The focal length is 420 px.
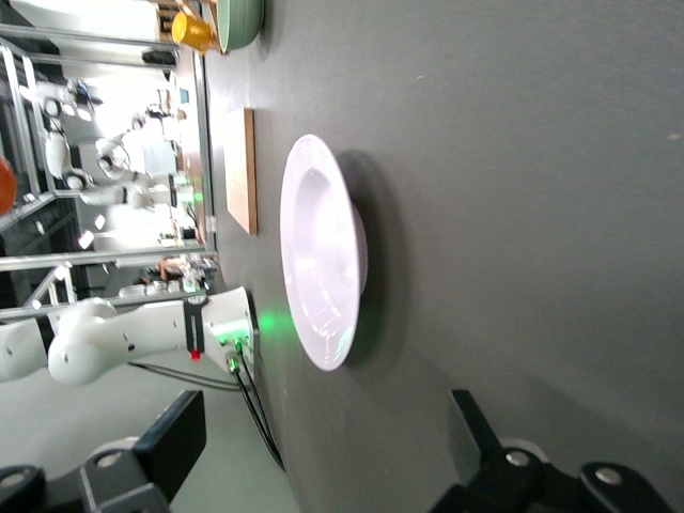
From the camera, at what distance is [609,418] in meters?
0.165

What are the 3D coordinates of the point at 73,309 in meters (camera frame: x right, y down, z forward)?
(-0.570, 0.108, 0.860)

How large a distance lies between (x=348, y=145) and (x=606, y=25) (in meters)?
0.243

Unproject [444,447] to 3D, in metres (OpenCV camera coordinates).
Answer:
(0.066, 0.125, 0.273)

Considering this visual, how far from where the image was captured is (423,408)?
293 mm

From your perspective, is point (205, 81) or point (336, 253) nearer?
point (336, 253)

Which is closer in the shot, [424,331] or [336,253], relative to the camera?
[424,331]

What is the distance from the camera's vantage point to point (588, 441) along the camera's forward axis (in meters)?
0.174

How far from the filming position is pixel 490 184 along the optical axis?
21.6 centimetres

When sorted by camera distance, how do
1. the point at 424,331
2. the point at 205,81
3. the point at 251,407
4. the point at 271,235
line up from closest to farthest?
the point at 424,331
the point at 271,235
the point at 251,407
the point at 205,81

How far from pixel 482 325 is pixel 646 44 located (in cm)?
14.5

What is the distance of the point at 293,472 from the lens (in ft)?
2.310

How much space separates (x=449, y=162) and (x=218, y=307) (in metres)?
0.781

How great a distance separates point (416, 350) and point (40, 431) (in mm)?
917

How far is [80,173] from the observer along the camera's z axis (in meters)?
2.385

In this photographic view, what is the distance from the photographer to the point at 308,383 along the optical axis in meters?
0.560

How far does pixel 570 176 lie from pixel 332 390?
36.5 cm

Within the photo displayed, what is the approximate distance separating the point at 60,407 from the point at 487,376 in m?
1.020

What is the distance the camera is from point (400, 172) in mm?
297

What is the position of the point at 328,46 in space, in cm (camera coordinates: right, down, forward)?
(-1.6, -20.6, 40.1)

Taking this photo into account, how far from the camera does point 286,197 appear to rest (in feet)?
1.506

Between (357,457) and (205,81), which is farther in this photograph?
(205,81)

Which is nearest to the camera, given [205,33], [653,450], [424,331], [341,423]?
[653,450]
